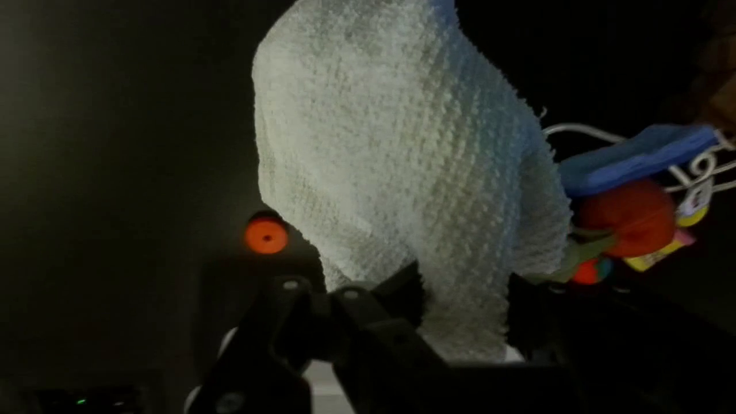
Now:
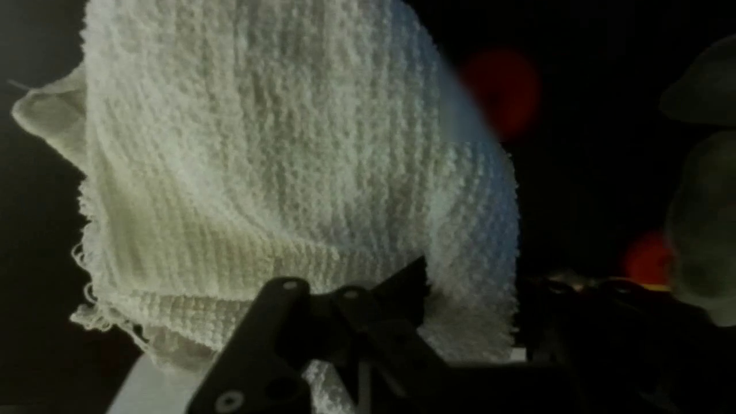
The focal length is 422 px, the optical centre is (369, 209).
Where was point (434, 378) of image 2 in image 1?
on the gripper
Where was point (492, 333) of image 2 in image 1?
moved
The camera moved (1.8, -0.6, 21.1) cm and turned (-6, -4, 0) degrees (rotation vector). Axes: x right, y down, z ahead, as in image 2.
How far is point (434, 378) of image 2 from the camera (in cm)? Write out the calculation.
In image 1: it moves with the camera, so can't triangulate
Depth ≈ 8.2 cm
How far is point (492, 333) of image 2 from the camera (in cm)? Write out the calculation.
In image 1: it moved, so can't triangulate
Depth ≈ 13.7 cm
